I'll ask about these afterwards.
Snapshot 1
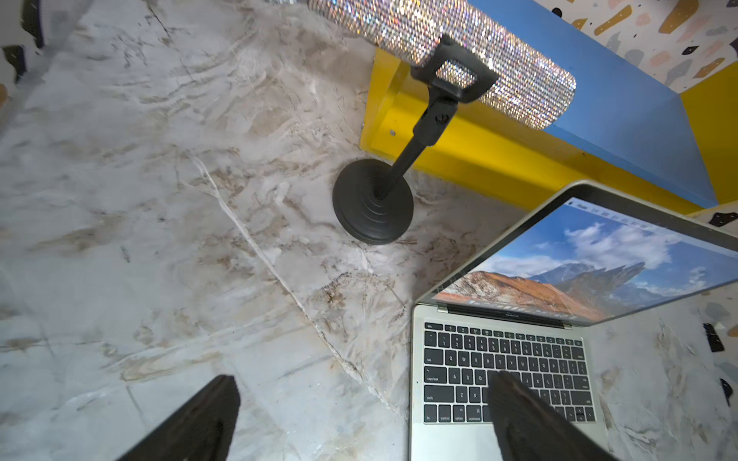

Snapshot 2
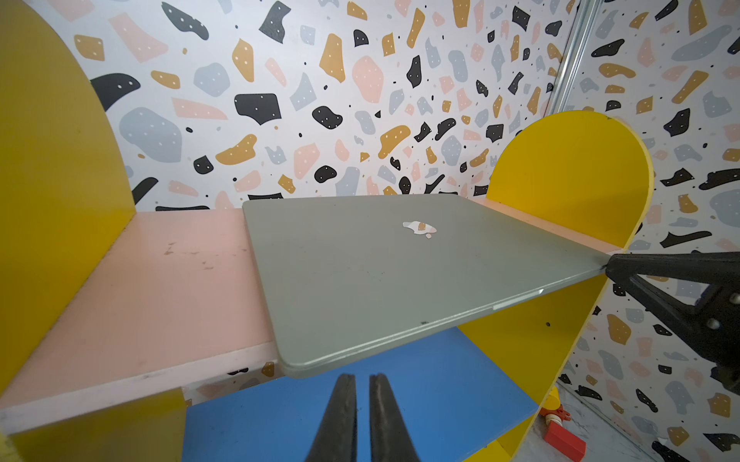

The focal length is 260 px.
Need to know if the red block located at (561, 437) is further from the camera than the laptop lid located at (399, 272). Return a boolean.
true
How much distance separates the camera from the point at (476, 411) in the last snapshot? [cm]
39.1
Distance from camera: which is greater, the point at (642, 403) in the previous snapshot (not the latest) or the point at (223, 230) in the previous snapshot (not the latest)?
point at (642, 403) in the previous snapshot (not the latest)
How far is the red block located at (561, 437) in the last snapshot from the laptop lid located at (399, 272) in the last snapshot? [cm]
57.1
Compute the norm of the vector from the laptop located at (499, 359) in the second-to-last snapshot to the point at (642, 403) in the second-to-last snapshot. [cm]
29.0
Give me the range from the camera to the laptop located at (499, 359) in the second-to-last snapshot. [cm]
34.2
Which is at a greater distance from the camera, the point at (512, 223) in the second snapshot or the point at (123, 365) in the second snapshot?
point at (512, 223) in the second snapshot
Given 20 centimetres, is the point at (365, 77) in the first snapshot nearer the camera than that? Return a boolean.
false
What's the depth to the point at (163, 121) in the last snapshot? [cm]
29.6
